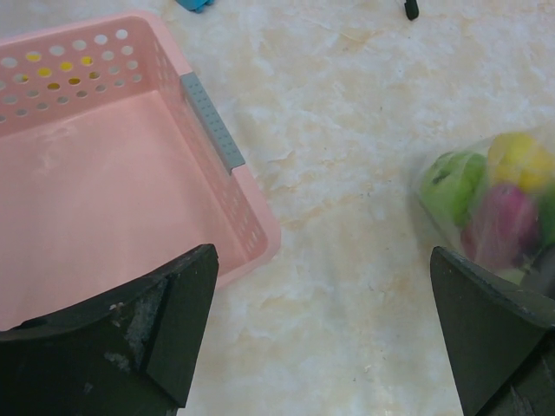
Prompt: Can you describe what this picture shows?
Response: Two dark gripper fingers reach over a pale marbled surface, with an empty pink plastic basket on the left and a clear bag of colorful items on the right.

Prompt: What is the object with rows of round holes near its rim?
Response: A pink plastic basket

Prompt: Quick sanity check: is the pink basket located at (77, 173) closer than 20 cm to the end effector tips?
Response: No

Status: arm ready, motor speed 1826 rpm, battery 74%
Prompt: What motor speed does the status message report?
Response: 1826 rpm

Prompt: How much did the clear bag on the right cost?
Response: I can't tell the bag's price from a photo.

